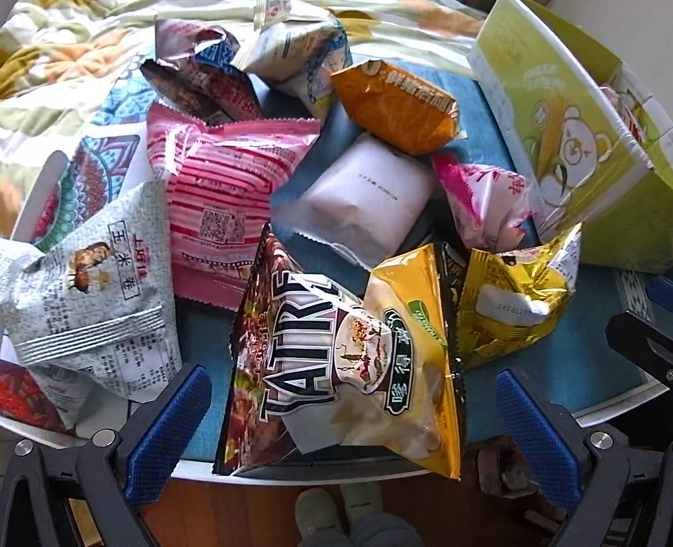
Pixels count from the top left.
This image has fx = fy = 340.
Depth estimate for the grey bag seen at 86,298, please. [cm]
12.0 cm
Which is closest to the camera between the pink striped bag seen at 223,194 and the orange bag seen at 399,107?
the pink striped bag
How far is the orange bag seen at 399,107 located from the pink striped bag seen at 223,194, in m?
0.131 m
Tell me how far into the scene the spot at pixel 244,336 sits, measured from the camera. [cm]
15.3 cm
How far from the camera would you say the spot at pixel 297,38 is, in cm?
20.3 cm
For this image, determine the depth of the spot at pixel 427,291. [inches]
5.7 in
